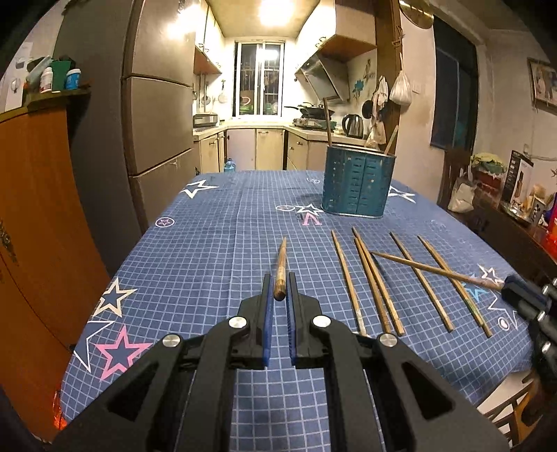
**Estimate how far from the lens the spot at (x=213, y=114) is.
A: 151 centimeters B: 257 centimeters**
B

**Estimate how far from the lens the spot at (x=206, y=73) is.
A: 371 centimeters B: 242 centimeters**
B

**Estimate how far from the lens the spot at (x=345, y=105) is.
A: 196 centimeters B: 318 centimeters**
A

